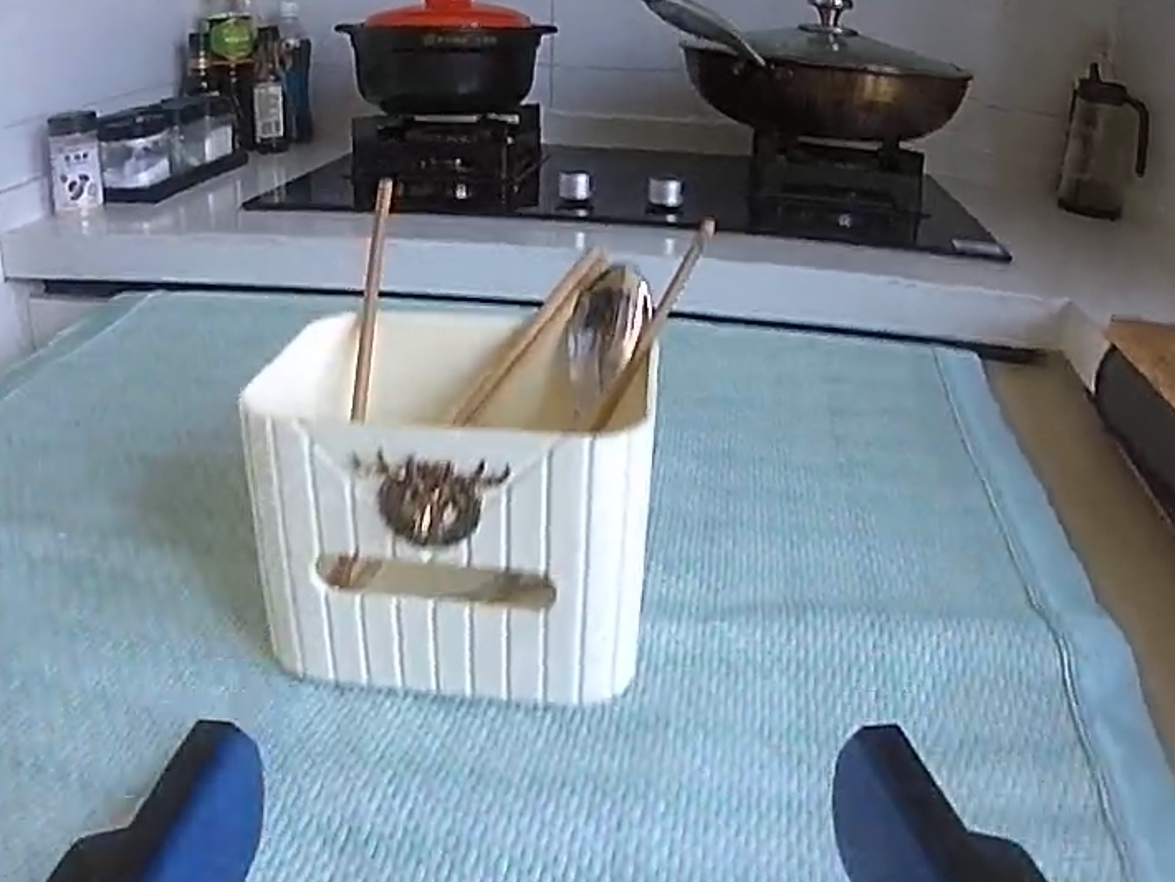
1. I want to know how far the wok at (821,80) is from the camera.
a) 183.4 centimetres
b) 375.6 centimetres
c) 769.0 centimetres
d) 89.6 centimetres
d) 89.6 centimetres
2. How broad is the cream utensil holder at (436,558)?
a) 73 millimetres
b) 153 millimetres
b) 153 millimetres
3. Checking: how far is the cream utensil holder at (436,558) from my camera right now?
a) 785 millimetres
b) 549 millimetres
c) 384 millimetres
c) 384 millimetres
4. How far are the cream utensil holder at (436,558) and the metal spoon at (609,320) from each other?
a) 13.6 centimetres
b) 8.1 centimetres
a) 13.6 centimetres
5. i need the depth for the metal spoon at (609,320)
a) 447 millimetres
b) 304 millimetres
a) 447 millimetres
